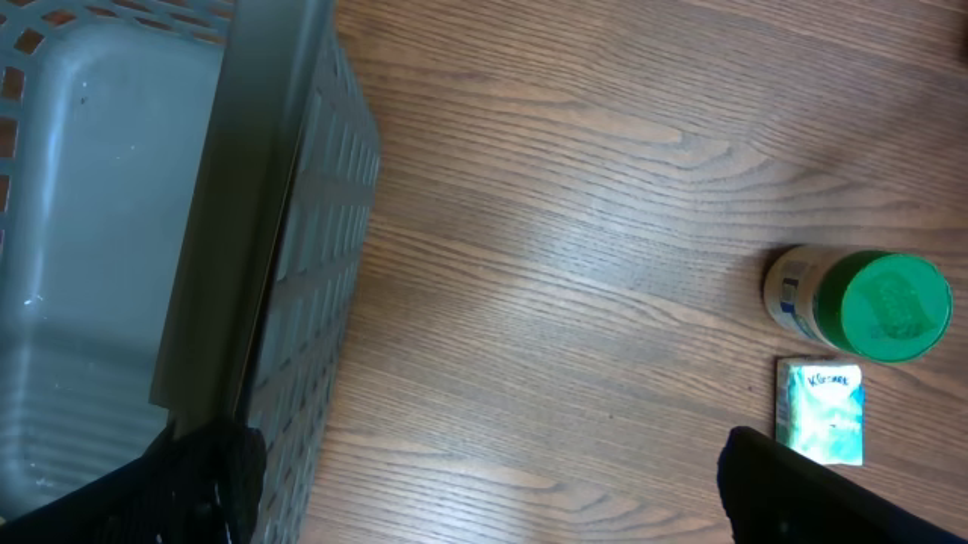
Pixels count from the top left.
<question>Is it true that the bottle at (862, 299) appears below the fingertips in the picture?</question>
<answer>No.</answer>
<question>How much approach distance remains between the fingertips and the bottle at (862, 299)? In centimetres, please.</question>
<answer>Looks like 18.0 centimetres.</answer>
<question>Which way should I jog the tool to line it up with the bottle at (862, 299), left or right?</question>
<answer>Should be right.</answer>
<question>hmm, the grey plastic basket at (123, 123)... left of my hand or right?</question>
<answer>Easy: left.</answer>
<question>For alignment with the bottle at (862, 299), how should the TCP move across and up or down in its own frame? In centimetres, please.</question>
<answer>The gripper should go 22.2 centimetres to the right and 6.8 centimetres down.</answer>
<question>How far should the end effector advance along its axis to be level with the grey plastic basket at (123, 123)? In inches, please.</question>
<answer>Approx. 11.4 inches.</answer>
